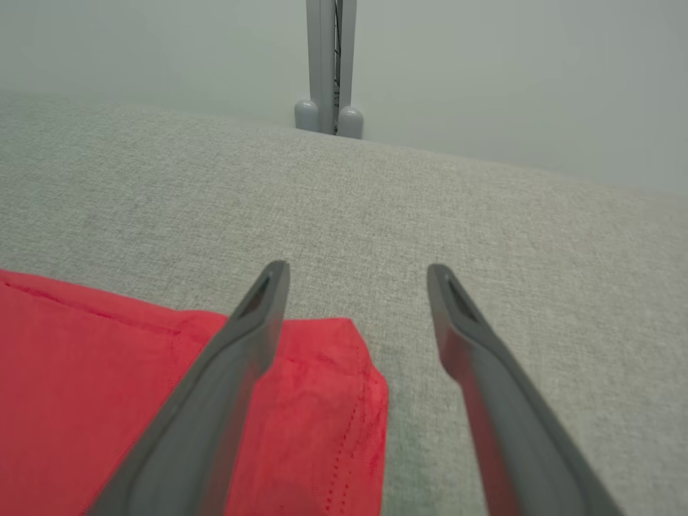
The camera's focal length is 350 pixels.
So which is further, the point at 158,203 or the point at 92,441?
the point at 158,203
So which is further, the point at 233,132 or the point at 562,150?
the point at 562,150
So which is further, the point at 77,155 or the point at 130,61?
the point at 130,61
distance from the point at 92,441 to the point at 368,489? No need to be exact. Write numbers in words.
ninety-five millimetres
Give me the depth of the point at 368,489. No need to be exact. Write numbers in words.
one hundred fourteen millimetres
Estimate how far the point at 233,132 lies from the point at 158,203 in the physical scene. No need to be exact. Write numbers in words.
eighty-eight millimetres
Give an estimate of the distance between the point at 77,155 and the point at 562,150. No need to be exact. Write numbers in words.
five hundred sixty millimetres
